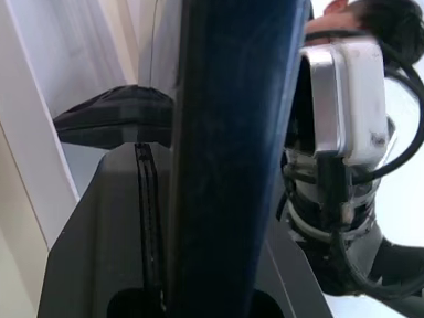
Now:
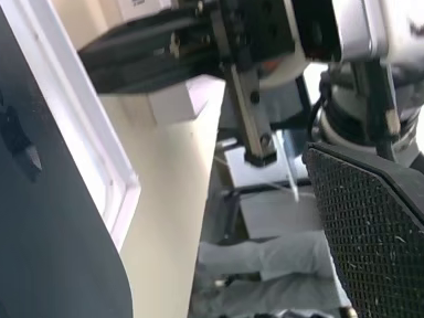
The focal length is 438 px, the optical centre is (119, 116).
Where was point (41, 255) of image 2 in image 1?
on the gripper
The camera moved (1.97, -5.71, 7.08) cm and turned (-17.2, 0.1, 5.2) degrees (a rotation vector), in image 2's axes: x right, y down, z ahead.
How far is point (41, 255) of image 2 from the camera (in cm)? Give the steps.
Same point in image 1: it moves with the camera, so can't triangulate
Depth by eye ≈ 7.8 cm
